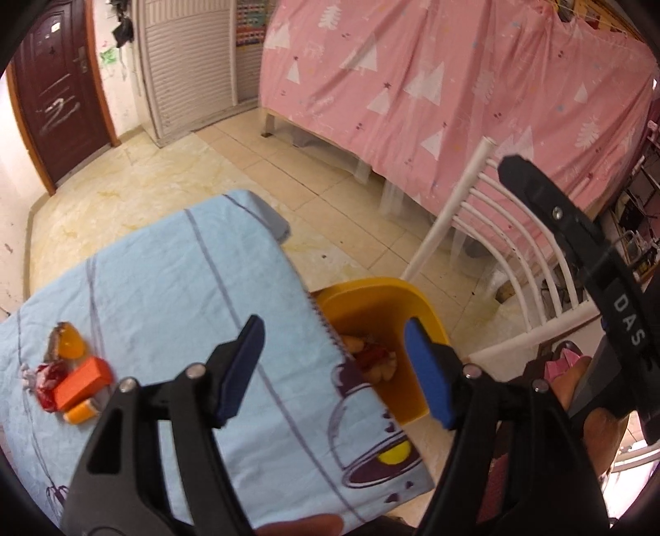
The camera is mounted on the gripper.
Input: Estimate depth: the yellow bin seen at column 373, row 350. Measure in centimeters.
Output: 48.8
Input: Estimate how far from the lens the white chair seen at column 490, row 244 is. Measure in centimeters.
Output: 42.9
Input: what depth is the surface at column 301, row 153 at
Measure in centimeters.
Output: 162.7
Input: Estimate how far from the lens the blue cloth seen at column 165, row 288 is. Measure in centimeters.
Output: 22.5
